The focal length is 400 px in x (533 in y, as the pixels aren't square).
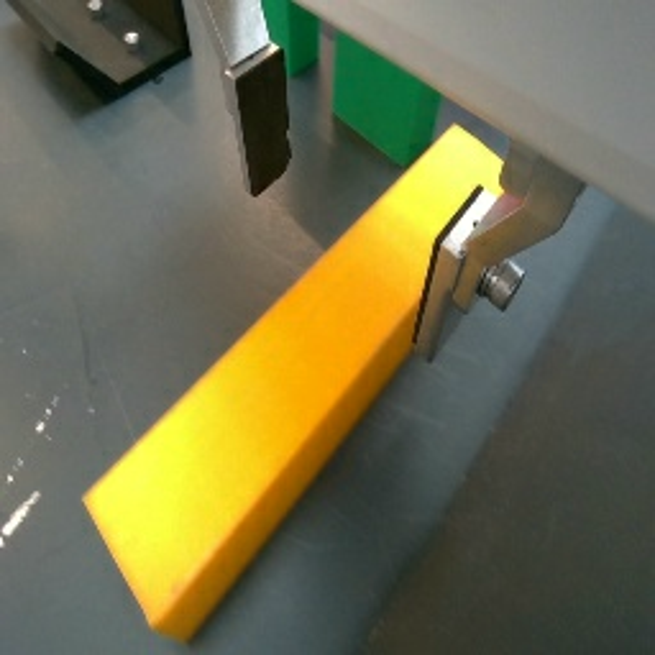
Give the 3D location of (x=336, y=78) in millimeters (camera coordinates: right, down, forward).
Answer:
(10, -116, 247)

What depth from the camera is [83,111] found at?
0.26 m

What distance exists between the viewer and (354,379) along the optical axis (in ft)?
0.45

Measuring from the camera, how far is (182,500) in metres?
0.12

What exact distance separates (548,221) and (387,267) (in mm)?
81

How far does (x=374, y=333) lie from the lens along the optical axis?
145 mm

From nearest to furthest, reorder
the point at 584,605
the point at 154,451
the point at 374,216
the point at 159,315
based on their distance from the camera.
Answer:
1. the point at 584,605
2. the point at 154,451
3. the point at 374,216
4. the point at 159,315

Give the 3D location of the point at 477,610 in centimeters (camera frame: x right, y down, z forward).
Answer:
(4.5, 6.1, 11.4)

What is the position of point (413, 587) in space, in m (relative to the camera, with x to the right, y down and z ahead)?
(0.031, 0.065, 0.132)

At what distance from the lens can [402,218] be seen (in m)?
0.17

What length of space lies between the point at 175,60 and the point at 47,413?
0.20 metres

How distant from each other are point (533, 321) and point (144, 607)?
18.5 centimetres

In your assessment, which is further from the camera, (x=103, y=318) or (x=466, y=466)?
(x=103, y=318)

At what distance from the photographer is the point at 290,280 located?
0.20 m

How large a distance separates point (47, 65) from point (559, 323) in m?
0.35

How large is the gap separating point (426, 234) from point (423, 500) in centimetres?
8.1

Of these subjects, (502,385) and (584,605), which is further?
(502,385)

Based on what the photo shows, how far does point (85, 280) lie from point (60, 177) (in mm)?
67

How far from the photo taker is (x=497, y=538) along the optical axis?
0.13m

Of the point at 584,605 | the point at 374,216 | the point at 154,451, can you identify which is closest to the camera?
the point at 584,605

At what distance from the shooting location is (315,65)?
287 millimetres

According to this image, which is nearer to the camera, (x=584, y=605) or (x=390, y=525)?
(x=584, y=605)

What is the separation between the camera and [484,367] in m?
0.18
